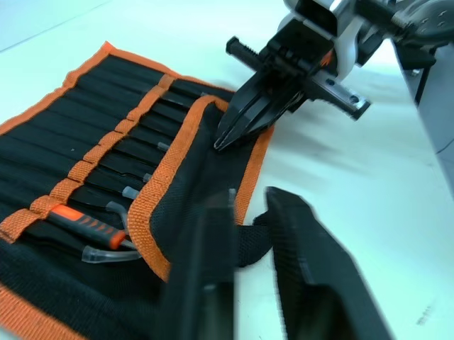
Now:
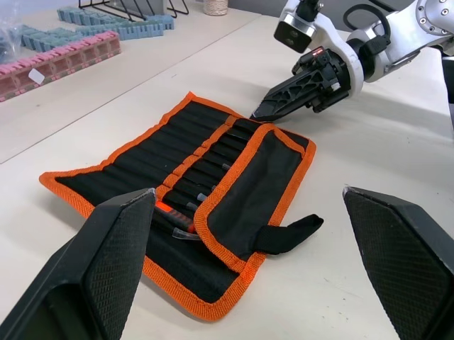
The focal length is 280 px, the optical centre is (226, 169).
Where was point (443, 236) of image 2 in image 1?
on the gripper
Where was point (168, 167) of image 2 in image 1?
[76, 151]
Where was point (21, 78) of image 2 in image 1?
out of view
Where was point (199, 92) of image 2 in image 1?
[122, 45]
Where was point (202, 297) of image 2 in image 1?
out of view
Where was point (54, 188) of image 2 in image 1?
out of view
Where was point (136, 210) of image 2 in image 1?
on the gripper
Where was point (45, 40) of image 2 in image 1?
out of view
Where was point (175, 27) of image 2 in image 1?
out of view
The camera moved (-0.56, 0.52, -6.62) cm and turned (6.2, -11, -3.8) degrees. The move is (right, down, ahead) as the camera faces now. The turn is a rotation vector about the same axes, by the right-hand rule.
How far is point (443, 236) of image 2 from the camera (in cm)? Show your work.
In image 1: it moves with the camera, so can't triangulate
Depth ~ 6.4 cm
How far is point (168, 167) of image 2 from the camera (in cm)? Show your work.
In image 1: (76, 151)
Lens distortion: small
With the camera's turn undone = (76, 151) rotated by (-6.2, 11, 3.8) degrees = (140, 174)
Shift in x = 140 - 168 = -28 px
Pixels from centre = 140 - 226 = -86 px
Depth = (focal length * move right - pixels from centre * move ahead) / shift = (280 * (-0.56) - (-86) * (-6.62)) / (-28) = (-156.8 - 569.32) / (-28) = -726.12 / (-28) = 25.9 cm
